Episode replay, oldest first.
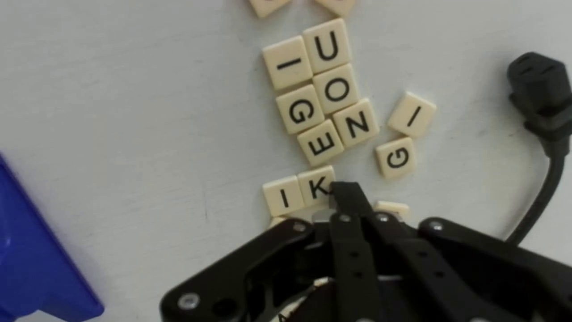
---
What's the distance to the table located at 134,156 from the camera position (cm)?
15.5
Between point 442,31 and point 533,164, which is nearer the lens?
point 442,31
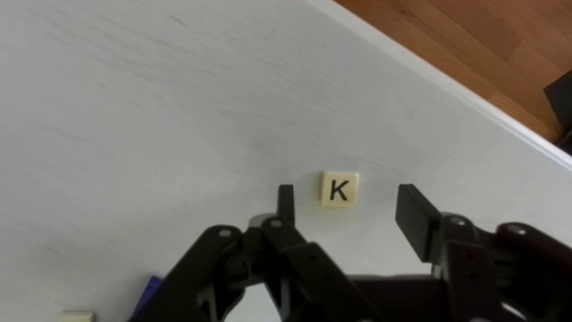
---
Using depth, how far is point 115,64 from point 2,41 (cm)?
4.9
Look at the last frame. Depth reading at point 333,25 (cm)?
14.9
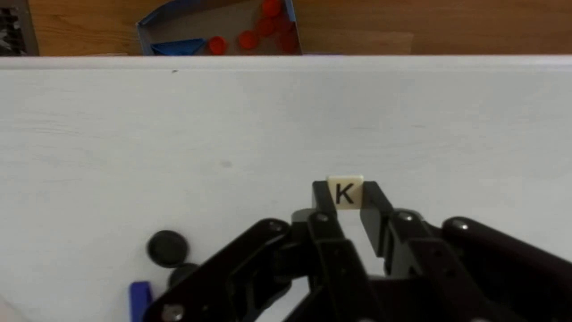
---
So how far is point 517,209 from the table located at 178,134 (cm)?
24.7
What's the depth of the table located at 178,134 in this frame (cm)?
22.8
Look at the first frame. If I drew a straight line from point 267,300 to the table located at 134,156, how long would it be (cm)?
9.6
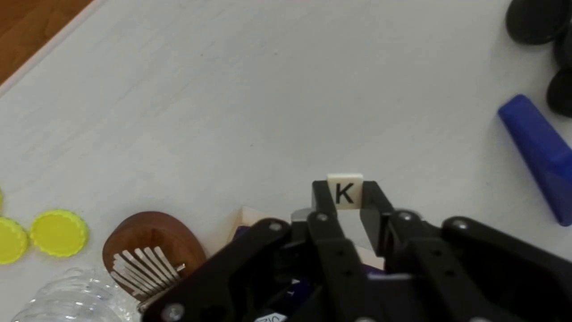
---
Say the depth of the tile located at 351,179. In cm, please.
17.2
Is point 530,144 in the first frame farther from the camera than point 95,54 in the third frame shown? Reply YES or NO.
NO
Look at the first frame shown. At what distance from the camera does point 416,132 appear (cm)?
16.9
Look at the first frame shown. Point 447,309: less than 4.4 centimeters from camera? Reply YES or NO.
NO
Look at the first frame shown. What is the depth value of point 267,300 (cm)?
10.4
